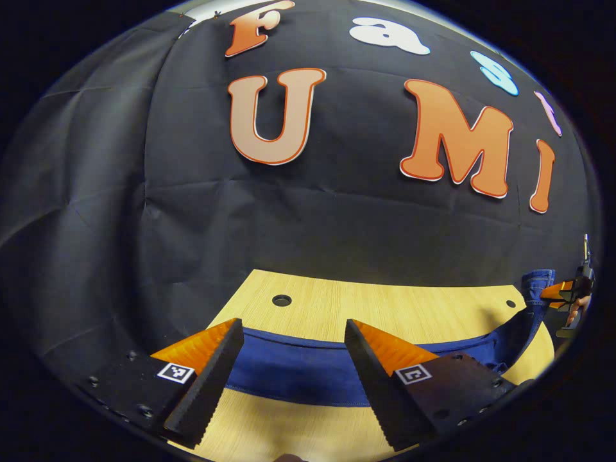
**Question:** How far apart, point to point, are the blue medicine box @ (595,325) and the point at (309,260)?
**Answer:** I don't see any blue medicine box in this image.

**Question:** Tell me if the jeans @ (301,368) is farther away than the point at (269,86).
**Answer:** No

